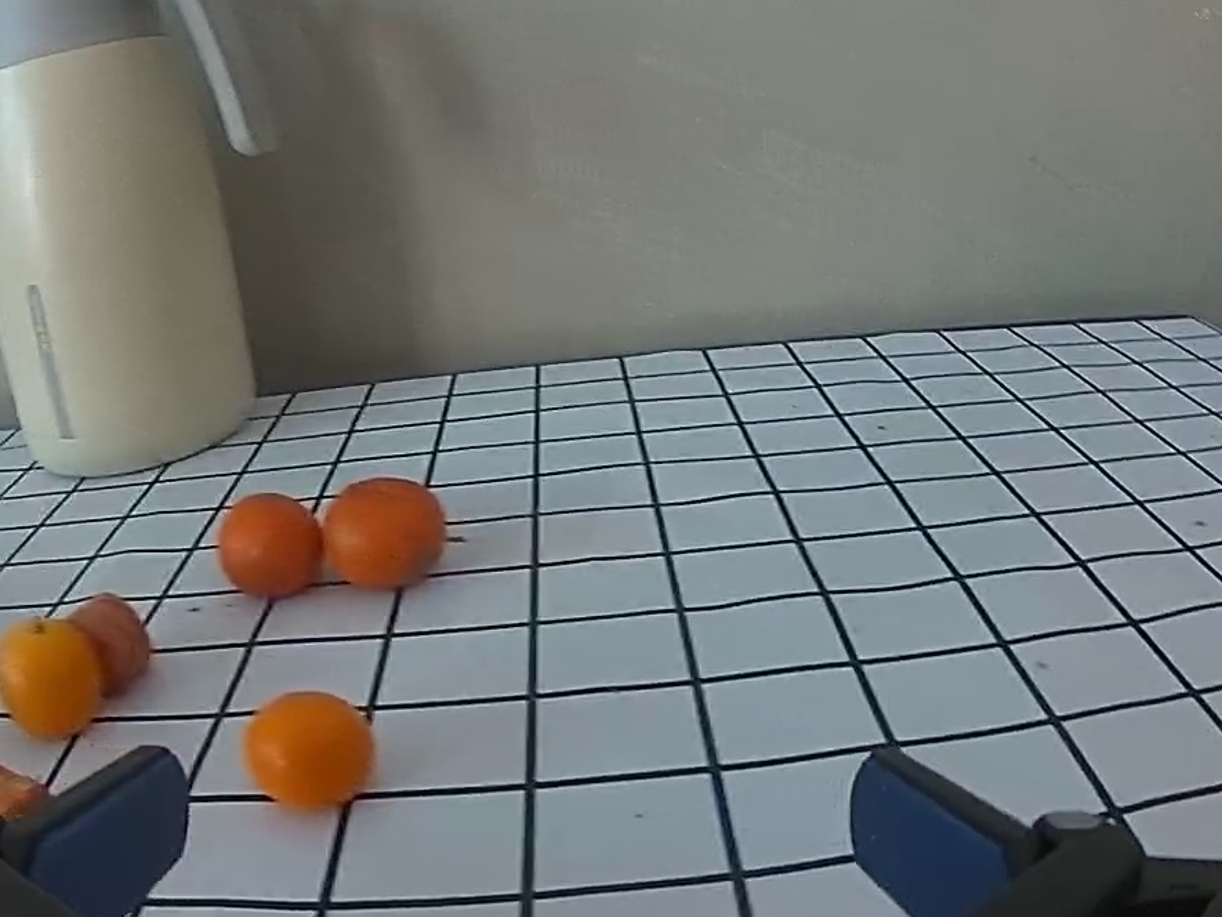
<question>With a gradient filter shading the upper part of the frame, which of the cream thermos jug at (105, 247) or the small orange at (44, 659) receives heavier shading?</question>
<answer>The cream thermos jug.</answer>
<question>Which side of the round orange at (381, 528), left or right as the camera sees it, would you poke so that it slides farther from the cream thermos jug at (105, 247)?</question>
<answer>Left.</answer>
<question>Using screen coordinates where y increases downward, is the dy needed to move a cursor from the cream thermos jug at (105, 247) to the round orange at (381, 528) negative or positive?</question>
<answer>Positive.</answer>
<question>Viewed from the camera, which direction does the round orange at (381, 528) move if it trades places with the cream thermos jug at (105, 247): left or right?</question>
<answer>Left.</answer>
